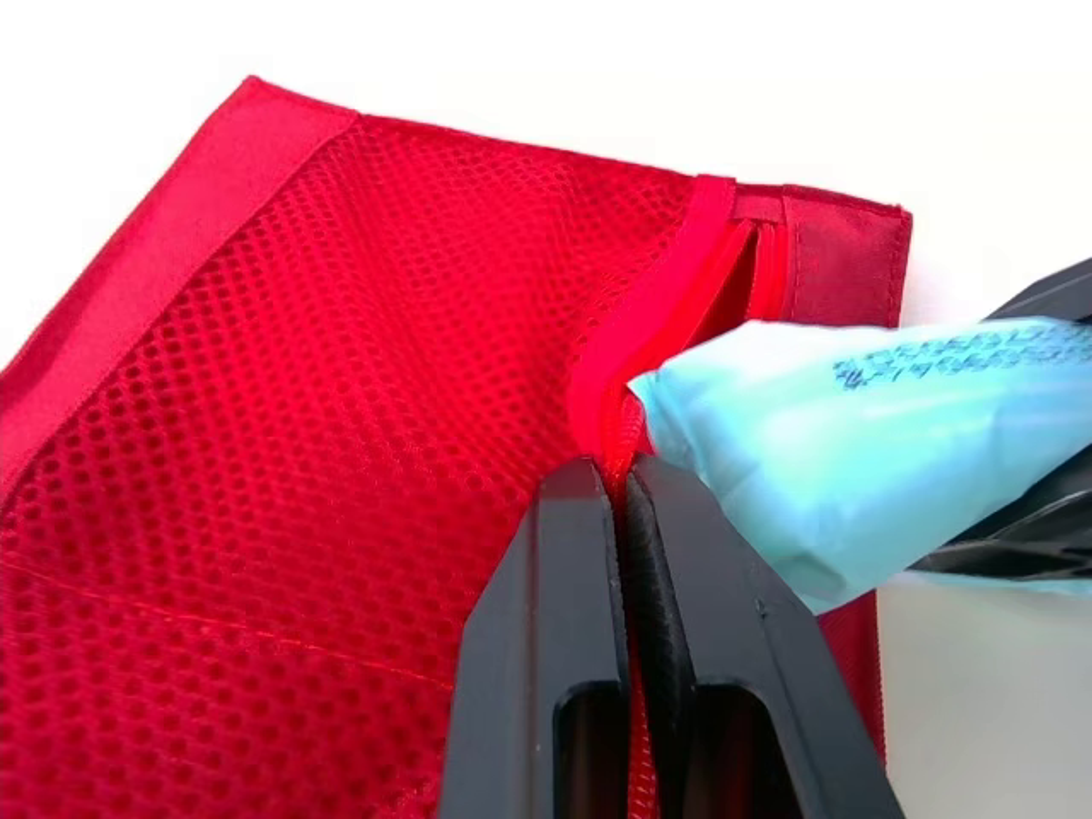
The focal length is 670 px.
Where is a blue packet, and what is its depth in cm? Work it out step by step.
Location: (850, 447)
Edges: (843, 328), (948, 538)
Size in pixels = sqrt((948 - 843)**2 + (538 - 328)**2) = 235 px
Actual size ~ 3.5 cm
Depth = focal length * actual size / size in pixels = 670 * 3.5 / 235 = 10.0 cm
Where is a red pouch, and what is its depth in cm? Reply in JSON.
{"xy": [285, 418], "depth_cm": 12.2}
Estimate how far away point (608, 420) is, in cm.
11.0
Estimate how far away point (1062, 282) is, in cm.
11.5
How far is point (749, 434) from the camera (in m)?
0.100
